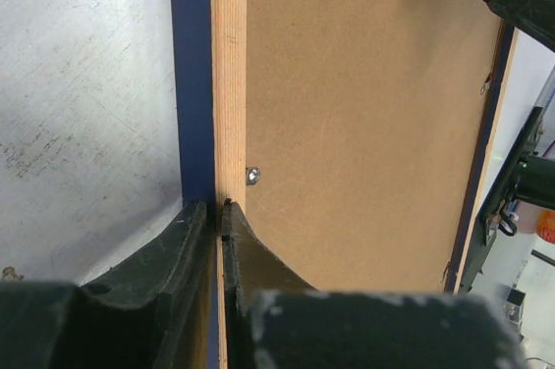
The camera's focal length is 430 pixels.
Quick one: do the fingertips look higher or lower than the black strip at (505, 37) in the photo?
The fingertips are lower in the photo.
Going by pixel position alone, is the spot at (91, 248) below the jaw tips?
Yes.
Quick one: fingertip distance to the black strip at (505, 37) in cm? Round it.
The Euclidean distance from the gripper fingertips to the black strip at (505, 37) is 32 cm.
